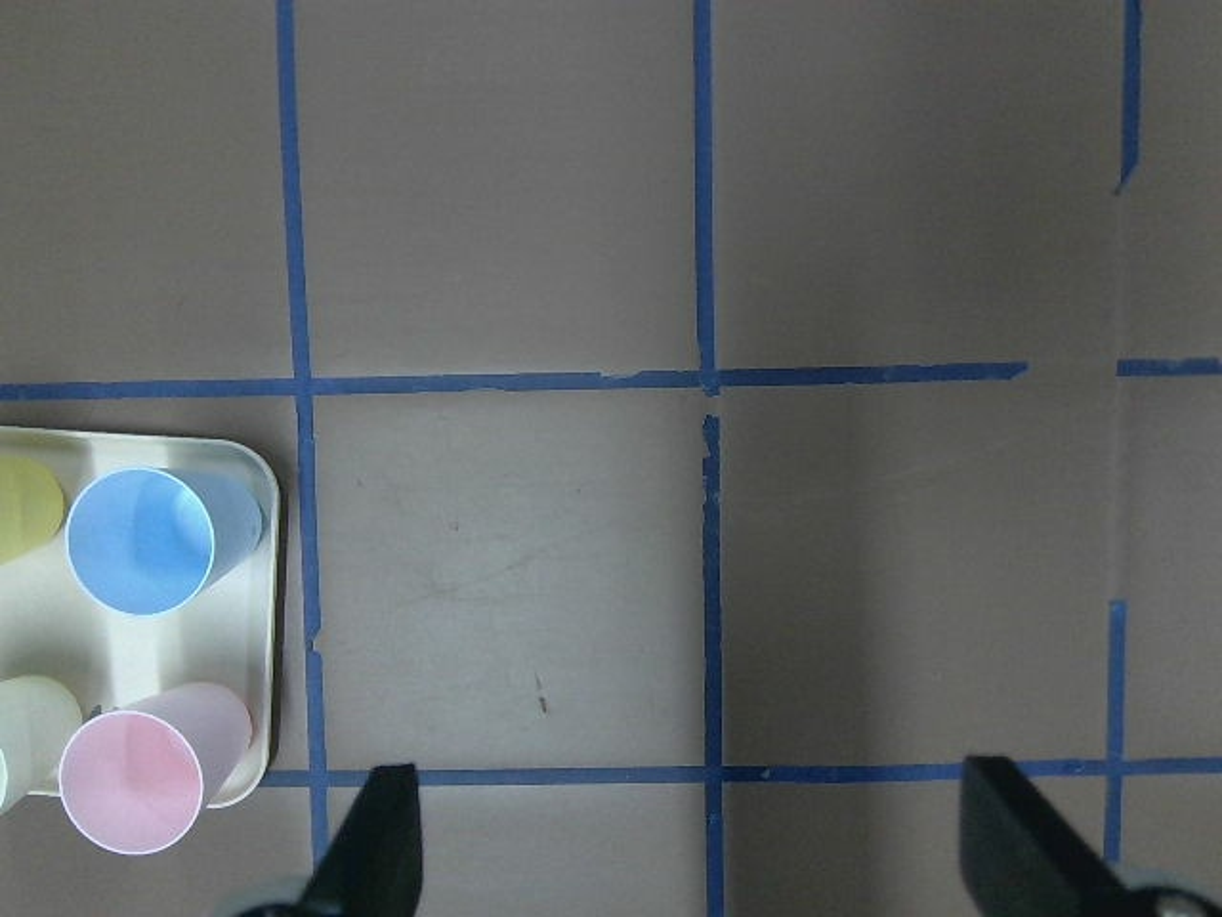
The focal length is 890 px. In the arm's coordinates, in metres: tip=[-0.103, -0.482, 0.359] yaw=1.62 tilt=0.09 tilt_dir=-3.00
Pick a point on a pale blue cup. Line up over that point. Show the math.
Pale blue cup: at (155, 533)
Going straight down, the gripper lands at: (648, 540)
Gap right in the image ≈ -0.281 m
Gap up in the image ≈ 0.014 m
Image right, in the arm's axes = (cos(yaw), sin(yaw)) = (cos(1.62), sin(1.62)) = (-0.049, 0.999)
Image up, in the arm's axes = (-sin(yaw), cos(yaw)) = (-0.999, -0.049)
Move = gap right × image right + gap up × image up = -0.281 × (-0.049, 0.999) + 0.014 × (-0.999, -0.049) = (0.000, -0.281) m
Goal = tip + move = (-0.103, -0.482) + (0.000, -0.281) = (-0.103, -0.763) m
Length of the move = √(0.000² + (-0.281)²) = 0.281 m
Lined up before moving (within 0.02 m)? 0.281 ≥ 0.02, so no
